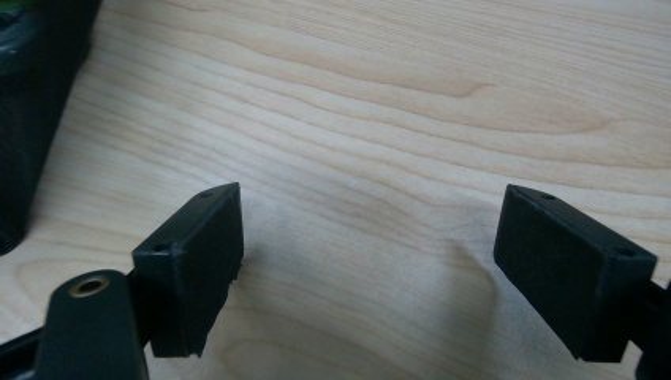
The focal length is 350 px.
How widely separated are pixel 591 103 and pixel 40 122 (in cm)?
20.9

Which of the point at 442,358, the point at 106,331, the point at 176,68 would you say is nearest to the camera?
the point at 106,331

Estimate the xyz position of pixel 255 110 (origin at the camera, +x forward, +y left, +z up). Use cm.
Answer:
(13.4, 3.1, 3.1)

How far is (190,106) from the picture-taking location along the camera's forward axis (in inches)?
5.25

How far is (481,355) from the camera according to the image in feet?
0.310

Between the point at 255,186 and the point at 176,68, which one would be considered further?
the point at 176,68

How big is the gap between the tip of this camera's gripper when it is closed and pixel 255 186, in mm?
37

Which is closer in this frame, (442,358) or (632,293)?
(632,293)

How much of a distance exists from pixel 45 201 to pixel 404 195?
0.118m

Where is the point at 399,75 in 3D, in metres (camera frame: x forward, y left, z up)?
(0.148, -0.028, 0.049)

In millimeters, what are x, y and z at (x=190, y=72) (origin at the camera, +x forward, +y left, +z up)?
(143, 60, 49)

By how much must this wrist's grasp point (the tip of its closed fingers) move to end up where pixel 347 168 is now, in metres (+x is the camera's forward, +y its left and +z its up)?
(0.010, 0.004, 0.014)

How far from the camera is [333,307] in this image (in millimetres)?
99

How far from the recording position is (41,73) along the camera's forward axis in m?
0.114

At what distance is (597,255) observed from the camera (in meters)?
0.063

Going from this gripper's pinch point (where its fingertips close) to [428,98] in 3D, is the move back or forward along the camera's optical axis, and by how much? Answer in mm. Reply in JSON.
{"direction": "forward", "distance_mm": 29}

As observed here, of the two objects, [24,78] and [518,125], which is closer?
[24,78]

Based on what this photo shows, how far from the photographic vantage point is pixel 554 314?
74mm

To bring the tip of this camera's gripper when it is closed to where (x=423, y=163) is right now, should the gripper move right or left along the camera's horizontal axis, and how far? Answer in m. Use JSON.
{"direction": "right", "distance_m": 0.023}

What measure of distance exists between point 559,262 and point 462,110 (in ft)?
0.271

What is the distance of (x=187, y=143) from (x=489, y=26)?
150 millimetres

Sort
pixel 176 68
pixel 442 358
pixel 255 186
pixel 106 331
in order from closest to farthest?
pixel 106 331 < pixel 442 358 < pixel 255 186 < pixel 176 68

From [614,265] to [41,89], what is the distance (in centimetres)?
16.4

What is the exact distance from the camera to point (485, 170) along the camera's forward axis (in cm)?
12.5

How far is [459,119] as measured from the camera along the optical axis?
0.137m

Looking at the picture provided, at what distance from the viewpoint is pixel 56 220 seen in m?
0.108
